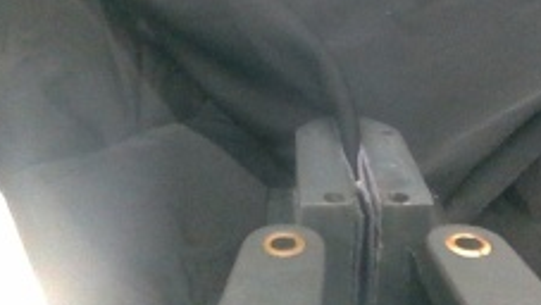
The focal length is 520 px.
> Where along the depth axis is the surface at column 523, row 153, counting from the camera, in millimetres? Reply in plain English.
The range from the camera to the surface at column 523, row 153 is 135 mm.
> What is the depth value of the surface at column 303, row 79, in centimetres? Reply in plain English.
The z-distance from the camera to the surface at column 303, row 79 is 13.2 cm.
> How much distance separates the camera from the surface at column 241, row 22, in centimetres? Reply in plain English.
In camera coordinates, the surface at column 241, row 22 has a depth of 14.3 cm.
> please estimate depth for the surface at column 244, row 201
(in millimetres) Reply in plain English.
The range from the camera to the surface at column 244, row 201 is 131 mm.
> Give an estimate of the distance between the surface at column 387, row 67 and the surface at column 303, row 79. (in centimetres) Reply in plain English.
Going straight from the surface at column 387, row 67 to the surface at column 303, row 79 covers 4.0 cm.
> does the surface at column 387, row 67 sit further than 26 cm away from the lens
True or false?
false
